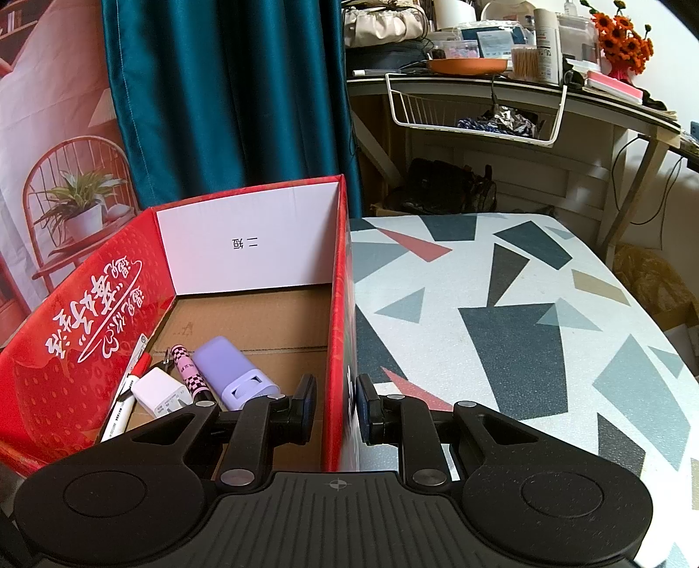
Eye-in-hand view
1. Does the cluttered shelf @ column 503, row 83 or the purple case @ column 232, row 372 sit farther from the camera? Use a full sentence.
Of the pair the cluttered shelf @ column 503, row 83 and the purple case @ column 232, row 372, the one farther out is the cluttered shelf.
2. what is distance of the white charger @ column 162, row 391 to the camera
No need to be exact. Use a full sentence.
The camera is separated from the white charger @ column 162, row 391 by 23 cm.
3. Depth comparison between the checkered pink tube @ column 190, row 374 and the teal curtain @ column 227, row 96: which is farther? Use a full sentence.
Measured from the camera, the farther of the checkered pink tube @ column 190, row 374 and the teal curtain @ column 227, row 96 is the teal curtain.
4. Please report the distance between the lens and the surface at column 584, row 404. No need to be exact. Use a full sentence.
From the viewpoint of this photo, the surface at column 584, row 404 is 20 cm away.
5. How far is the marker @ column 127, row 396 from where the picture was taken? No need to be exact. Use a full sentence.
Measured from the camera, the marker @ column 127, row 396 is 24 cm away.
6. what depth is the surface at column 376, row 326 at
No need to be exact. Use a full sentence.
The surface at column 376, row 326 lies at roughly 32 cm from the camera.
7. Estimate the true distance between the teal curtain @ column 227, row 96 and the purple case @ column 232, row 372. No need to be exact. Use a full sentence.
Measured point to point, the teal curtain @ column 227, row 96 and the purple case @ column 232, row 372 are 47 cm apart.
